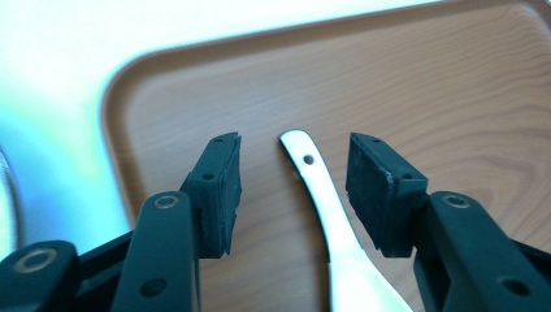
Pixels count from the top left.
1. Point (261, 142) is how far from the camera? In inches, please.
5.7 inches.
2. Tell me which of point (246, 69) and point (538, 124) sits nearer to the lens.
Point (246, 69).
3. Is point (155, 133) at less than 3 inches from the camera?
No.
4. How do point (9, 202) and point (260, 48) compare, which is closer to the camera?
Point (9, 202).
